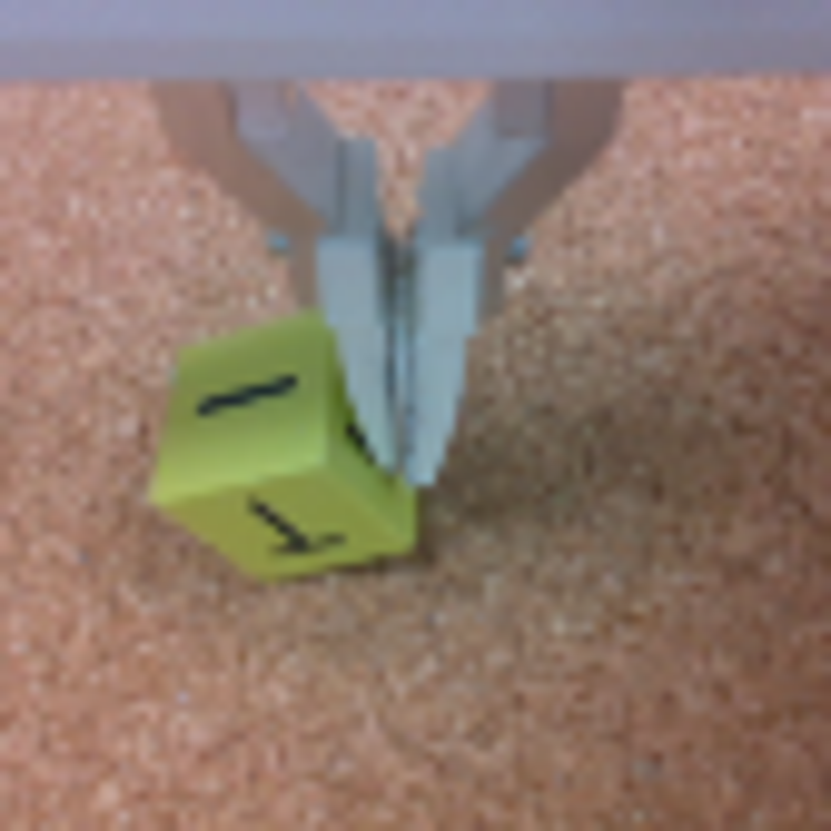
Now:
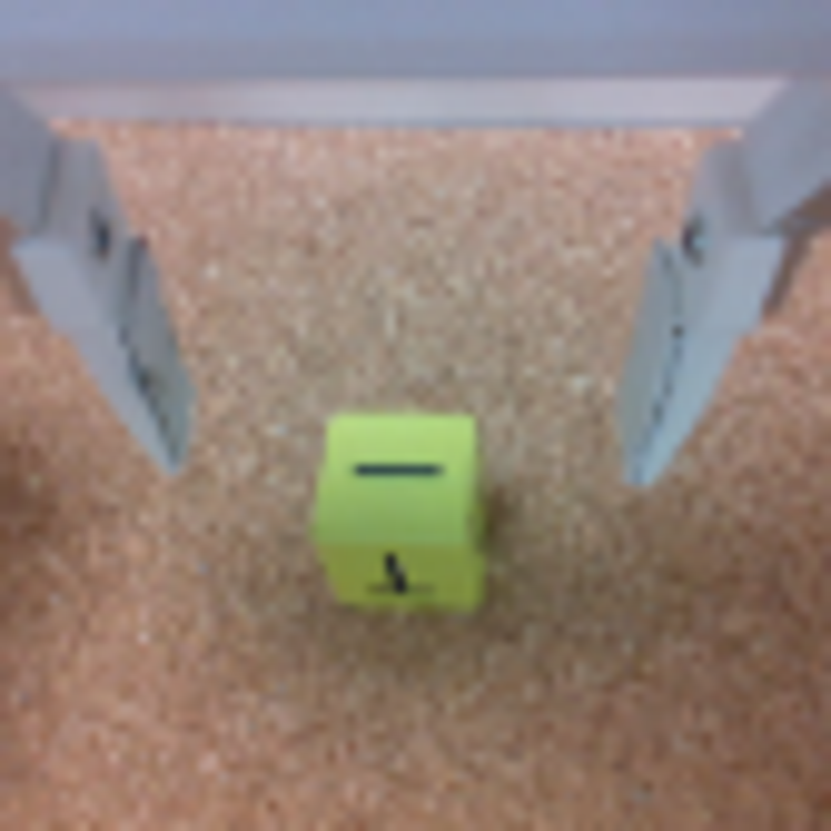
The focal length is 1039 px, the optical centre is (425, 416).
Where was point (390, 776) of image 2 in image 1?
[333, 786]
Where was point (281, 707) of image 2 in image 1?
[191, 715]
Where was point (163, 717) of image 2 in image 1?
[47, 745]
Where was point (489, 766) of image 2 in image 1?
[455, 759]
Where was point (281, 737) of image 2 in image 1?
[194, 753]
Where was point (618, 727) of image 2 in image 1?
[611, 686]
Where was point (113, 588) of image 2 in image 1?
out of view
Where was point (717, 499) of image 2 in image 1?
[704, 386]
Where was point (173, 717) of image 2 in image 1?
[59, 744]
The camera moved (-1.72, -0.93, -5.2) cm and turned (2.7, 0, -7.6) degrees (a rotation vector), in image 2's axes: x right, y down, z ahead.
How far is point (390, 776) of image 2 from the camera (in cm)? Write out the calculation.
Same point in image 1: (333, 786)
Lens distortion: small
Without the rotation = (333, 786) rotated by (-2.7, 0, 7.6) degrees = (279, 826)
Disparity in x = 279 − 390 = -111 px
Pixels from centre = 279 − 425 = -146 px
Depth = (focal length × move right − pixels from centre × move ahead) ÷ disparity = (1039 × (-1.72) − (-146) × (-5.2)) ÷ (-111) = (-1787.08 − 759.2) ÷ (-111) = -2546.28 ÷ (-111) = 22.9 cm
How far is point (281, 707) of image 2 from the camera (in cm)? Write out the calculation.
Same point in image 1: (191, 715)
Lens distortion: small
Without the rotation = (191, 715) rotated by (-2.7, 0, 7.6) degrees = (146, 734)
Disparity in x = 146 − 281 = -135 px
Pixels from centre = 146 − 425 = -279 px
Depth = (focal length × move right − pixels from centre × move ahead) ÷ disparity = (1039 × (-1.72) − (-279) × (-5.2)) ÷ (-135) = (-1787.08 − 1450.8) ÷ (-135) = -3237.88 ÷ (-135) = 24.0 cm
